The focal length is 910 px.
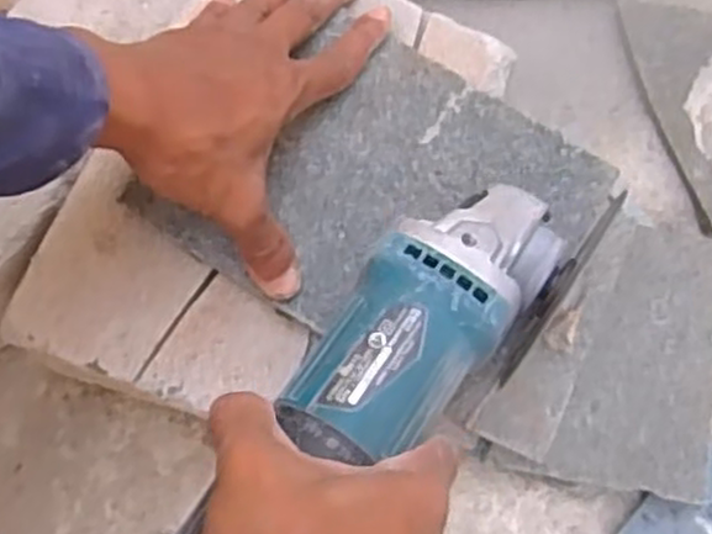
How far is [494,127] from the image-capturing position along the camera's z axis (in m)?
0.459

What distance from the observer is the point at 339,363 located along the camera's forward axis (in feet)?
1.141

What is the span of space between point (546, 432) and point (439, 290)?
169mm

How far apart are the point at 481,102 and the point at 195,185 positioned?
15.9cm

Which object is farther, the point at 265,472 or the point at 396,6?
the point at 396,6

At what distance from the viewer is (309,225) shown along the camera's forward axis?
0.458 metres

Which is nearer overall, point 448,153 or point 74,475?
point 448,153

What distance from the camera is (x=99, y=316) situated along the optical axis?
1.499 feet

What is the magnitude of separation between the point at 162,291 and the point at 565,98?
0.286m

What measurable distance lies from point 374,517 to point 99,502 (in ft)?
0.984

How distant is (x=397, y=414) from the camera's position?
1.118 ft

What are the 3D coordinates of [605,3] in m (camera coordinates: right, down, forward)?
(0.164, -0.174, 0.583)

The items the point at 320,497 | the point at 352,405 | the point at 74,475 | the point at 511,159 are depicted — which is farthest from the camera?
the point at 74,475

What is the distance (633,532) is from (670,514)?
0.080 ft

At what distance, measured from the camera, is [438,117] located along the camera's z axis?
460 millimetres

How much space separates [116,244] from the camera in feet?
1.510

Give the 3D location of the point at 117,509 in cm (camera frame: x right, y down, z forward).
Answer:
(-13.7, 14.0, 53.6)

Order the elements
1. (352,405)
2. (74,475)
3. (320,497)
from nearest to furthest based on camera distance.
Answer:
(320,497) → (352,405) → (74,475)

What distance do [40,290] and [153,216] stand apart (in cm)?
6.8

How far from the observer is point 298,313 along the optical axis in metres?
0.442

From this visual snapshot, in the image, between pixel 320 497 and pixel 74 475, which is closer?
pixel 320 497

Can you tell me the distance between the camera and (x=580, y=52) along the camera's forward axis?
22.78 inches

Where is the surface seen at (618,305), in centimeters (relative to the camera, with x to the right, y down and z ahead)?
(15.0, 2.2, 51.3)
